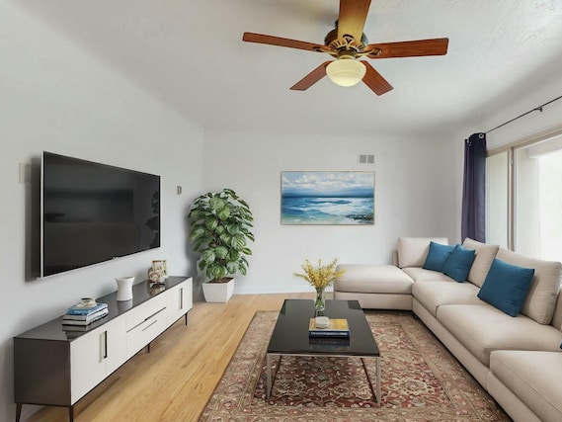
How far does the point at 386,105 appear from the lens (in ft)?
11.7

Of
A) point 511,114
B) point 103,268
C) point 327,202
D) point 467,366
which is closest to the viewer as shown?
point 467,366

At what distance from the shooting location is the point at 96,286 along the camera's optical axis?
8.62 feet

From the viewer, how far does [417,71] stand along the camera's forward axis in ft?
8.81

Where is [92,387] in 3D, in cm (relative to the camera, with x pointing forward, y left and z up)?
(198, 116, -109)

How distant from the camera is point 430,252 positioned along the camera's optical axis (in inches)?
163

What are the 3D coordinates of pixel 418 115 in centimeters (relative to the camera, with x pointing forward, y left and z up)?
(390, -174, 121)

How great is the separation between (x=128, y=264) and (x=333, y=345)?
6.89 ft

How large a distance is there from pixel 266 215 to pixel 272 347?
9.83 feet

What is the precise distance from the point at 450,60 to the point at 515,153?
6.28 feet

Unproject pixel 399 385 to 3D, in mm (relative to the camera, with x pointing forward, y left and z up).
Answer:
(2258, -866, -1274)

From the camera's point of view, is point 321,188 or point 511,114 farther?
point 321,188

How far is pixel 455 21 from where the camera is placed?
197 cm

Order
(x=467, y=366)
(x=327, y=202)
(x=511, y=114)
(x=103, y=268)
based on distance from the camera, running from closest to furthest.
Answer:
(x=467, y=366) < (x=103, y=268) < (x=511, y=114) < (x=327, y=202)

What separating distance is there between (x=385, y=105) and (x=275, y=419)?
3231mm

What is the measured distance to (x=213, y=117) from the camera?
4.18 metres

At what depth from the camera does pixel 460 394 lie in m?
2.13

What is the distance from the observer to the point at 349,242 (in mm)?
4986

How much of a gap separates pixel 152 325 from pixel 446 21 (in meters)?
3.19

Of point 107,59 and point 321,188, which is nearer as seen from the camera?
point 107,59

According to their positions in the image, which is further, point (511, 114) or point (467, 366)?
point (511, 114)

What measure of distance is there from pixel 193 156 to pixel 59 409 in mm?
3252

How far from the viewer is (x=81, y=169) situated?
2339 mm
